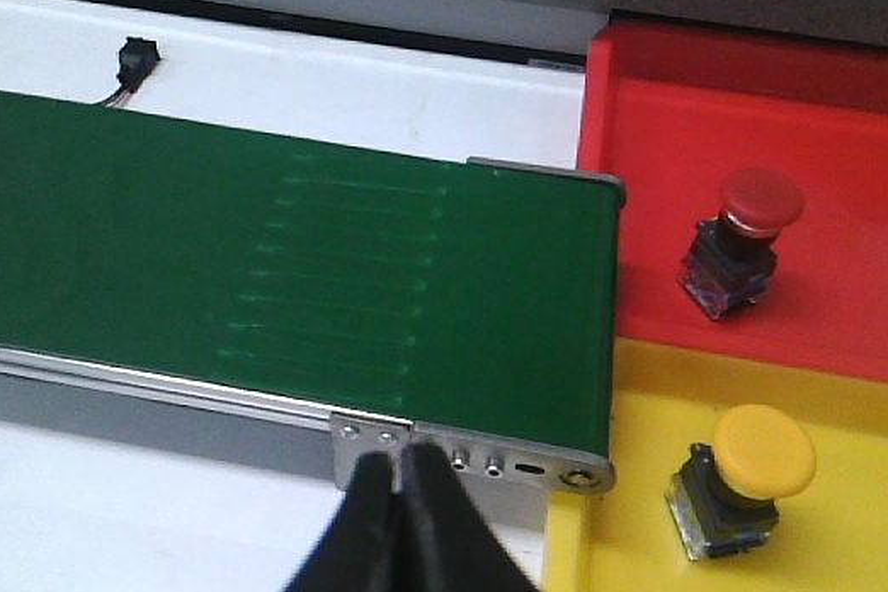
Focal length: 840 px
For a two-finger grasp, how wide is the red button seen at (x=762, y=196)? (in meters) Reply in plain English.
Roughly 0.036 m.
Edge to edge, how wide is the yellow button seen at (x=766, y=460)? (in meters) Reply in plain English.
0.036 m
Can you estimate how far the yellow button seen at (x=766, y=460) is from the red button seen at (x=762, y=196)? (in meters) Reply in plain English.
Straight line: 0.136 m.
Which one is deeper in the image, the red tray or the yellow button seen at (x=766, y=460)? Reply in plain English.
It's the red tray.
